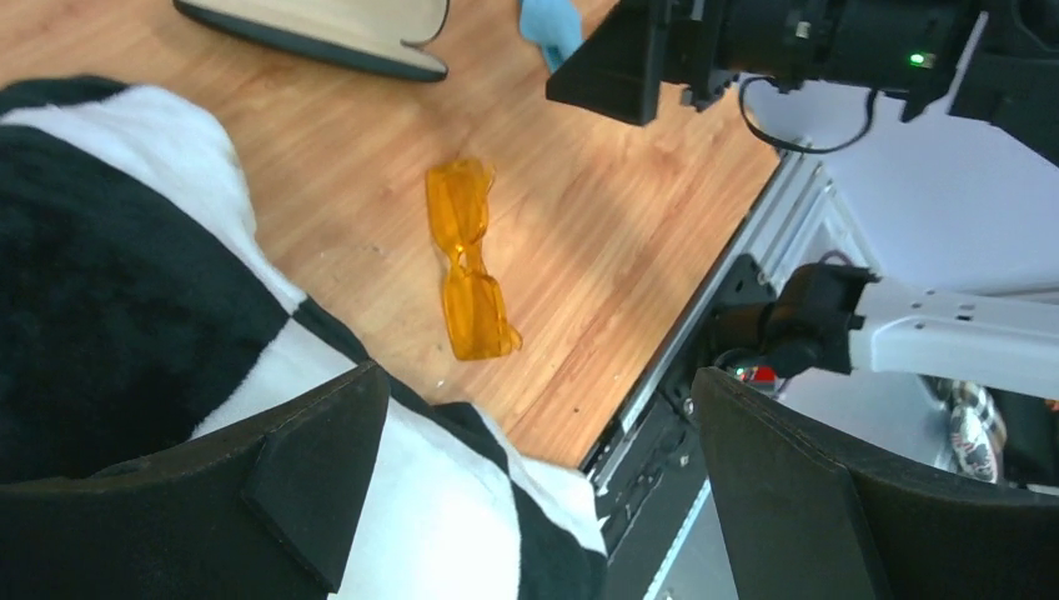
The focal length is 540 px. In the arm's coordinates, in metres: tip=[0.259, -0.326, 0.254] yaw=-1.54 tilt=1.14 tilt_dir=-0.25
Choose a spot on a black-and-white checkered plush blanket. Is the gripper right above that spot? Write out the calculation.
Black-and-white checkered plush blanket: at (152, 311)
Going straight down, the gripper lands at: (348, 387)
Gap right in the image ≈ -0.097 m
Gap up in the image ≈ 0.019 m
Image right, in the arm's axes = (cos(yaw), sin(yaw)) = (cos(-1.54), sin(-1.54)) = (0.031, -1.000)
Image up, in the arm's axes = (-sin(yaw), cos(yaw)) = (1.000, 0.031)
Move = gap right × image right + gap up × image up = -0.097 × (0.031, -1.000) + 0.019 × (1.000, 0.031) = (0.016, 0.098) m
New position = tip + move = (0.259, -0.326) + (0.016, 0.098) = (0.275, -0.228) m
Distance to move = √(0.016² + 0.098²) = 0.099 m
Lined up (within 0.02 m)? 0.099 ≥ 0.02, so no
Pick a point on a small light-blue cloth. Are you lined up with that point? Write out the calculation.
Small light-blue cloth: at (542, 31)
Going straight down, the gripper lands at: (348, 387)
Gap right in the image ≈ 0.129 m
Gap up in the image ≈ 0.306 m
Image right, in the arm's axes = (cos(yaw), sin(yaw)) = (cos(-1.54), sin(-1.54)) = (0.031, -1.000)
Image up, in the arm's axes = (-sin(yaw), cos(yaw)) = (1.000, 0.031)
Move = gap right × image right + gap up × image up = 0.129 × (0.031, -1.000) + 0.306 × (1.000, 0.031) = (0.310, -0.120) m
New position = tip + move = (0.259, -0.326) + (0.310, -0.120) = (0.569, -0.446) m
Distance to move = √(0.310² + (-0.120)²) = 0.332 m
Lined up (within 0.02 m)? 0.332 ≥ 0.02, so no
